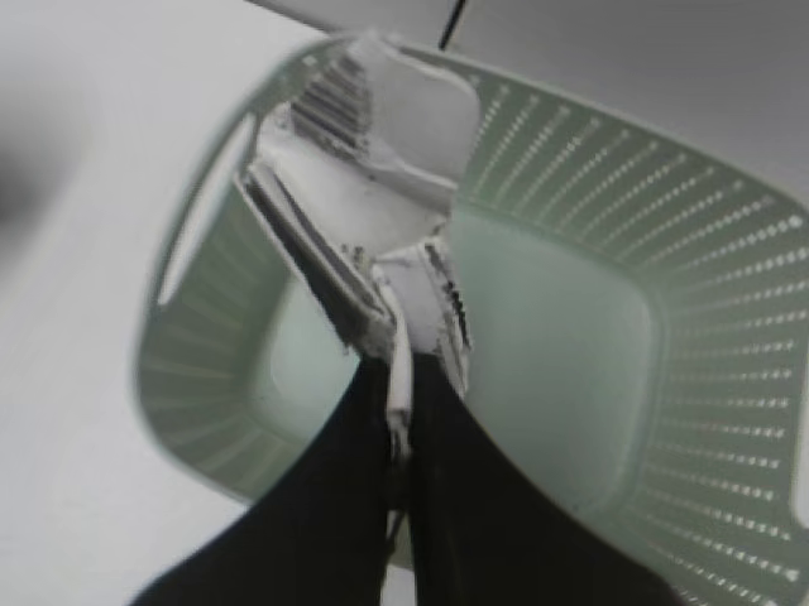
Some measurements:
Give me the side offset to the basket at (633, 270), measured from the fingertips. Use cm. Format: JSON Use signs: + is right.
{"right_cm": 9.6}

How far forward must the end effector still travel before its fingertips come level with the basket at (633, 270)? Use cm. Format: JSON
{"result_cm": 12.7}

